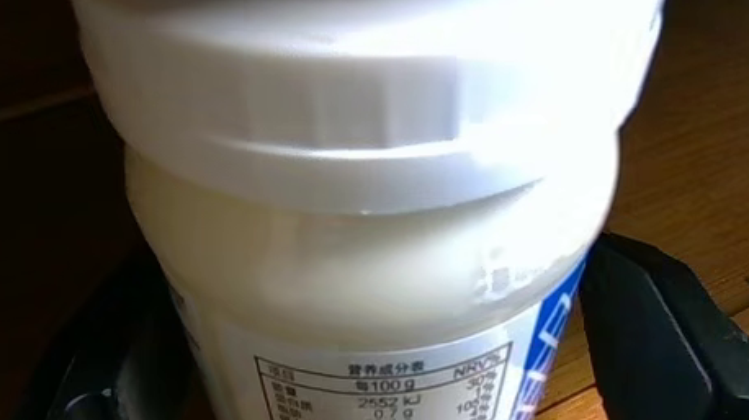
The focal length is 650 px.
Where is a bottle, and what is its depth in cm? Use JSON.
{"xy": [368, 40], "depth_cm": 4.9}
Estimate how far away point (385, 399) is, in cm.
7.1
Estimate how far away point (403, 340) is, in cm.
6.5
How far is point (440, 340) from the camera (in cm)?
6.6
